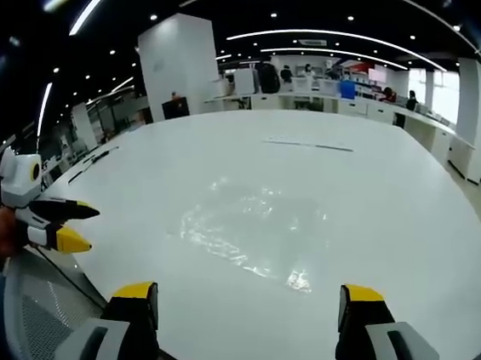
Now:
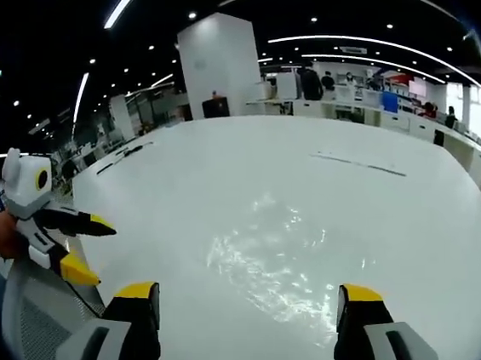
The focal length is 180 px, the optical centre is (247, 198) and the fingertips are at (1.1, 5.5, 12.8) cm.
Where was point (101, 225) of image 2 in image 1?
[87, 208]
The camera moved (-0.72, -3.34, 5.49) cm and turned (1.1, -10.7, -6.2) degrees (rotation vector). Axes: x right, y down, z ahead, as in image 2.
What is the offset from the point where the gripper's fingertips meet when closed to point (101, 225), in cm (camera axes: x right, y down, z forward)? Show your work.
Same point in image 1: (87, 208)
Lens distortion: too large to triangulate
Depth ≈ 19.9 cm
Right of the camera ≈ -21.6 cm
Down from the camera ≈ 4.1 cm
Offset = (right, down, depth) - fingertips = (-21.6, 4.1, 19.9) - (1.1, 5.5, 12.8) = (-22.7, -1.4, 7.1) cm
Between the fingers? no
